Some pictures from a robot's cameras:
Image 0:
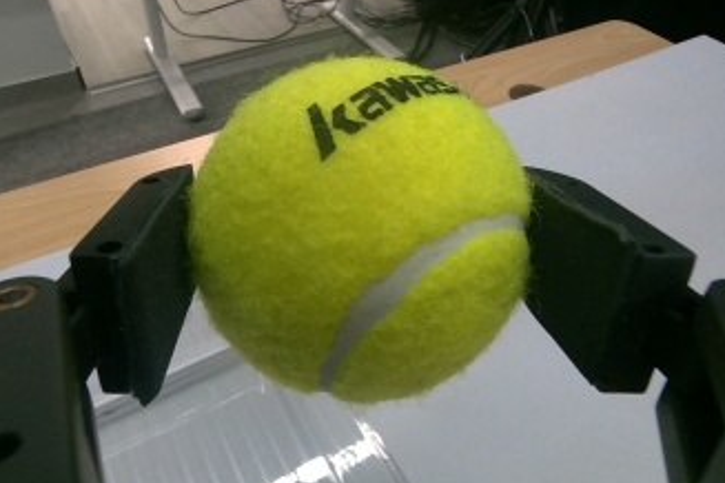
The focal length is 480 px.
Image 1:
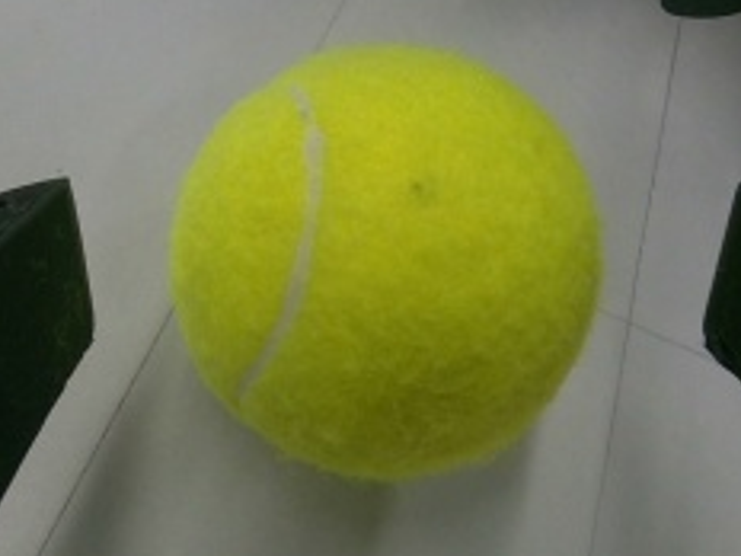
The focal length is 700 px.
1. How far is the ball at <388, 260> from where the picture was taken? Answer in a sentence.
From where the picture was taken, the ball at <388, 260> is about 7.9 centimeters away.
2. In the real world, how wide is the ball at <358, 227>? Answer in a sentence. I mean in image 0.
The width across the ball at <358, 227> works out to 5.3 centimeters.
